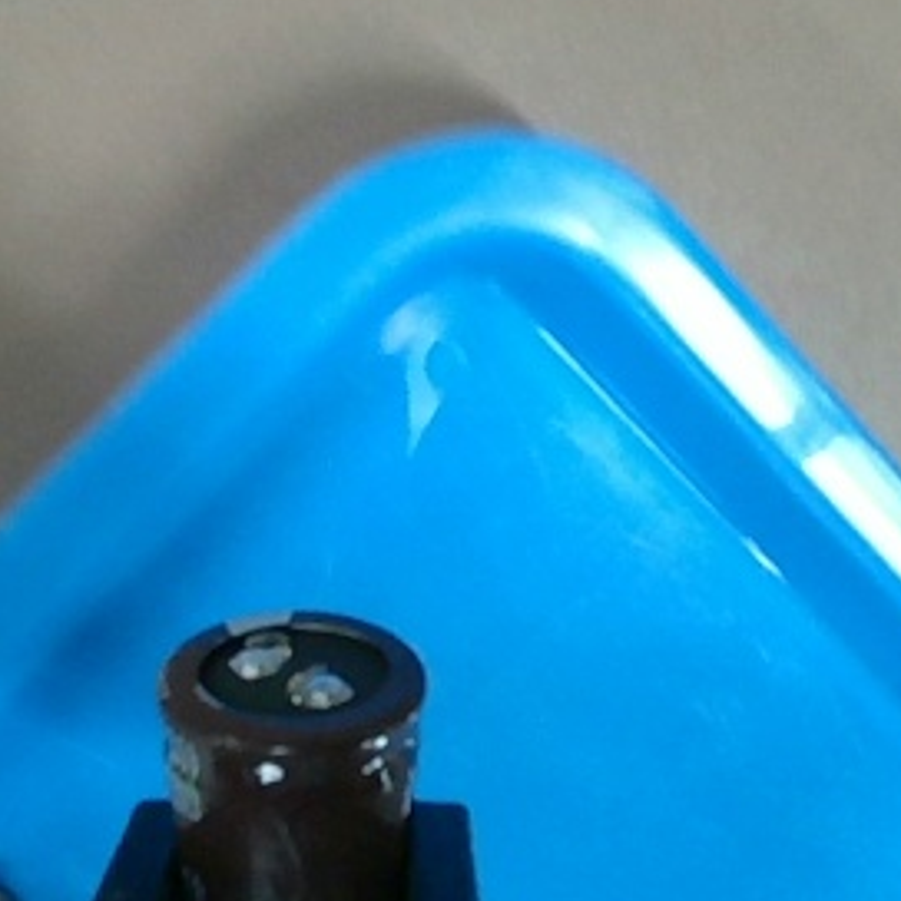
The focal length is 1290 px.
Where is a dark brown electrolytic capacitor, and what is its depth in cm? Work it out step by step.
Position in the image: (289, 713)
Opposite edges: (190, 899), (402, 899)
Size in the image = 402 − 190 = 212 px
Physical size ≈ 2.3 cm
Depth = focal length × physical size / size in the image = 1290 × 2.3 / 212 = 14.0 cm
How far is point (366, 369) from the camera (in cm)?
21.0
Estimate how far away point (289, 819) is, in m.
0.134
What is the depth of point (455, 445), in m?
0.215
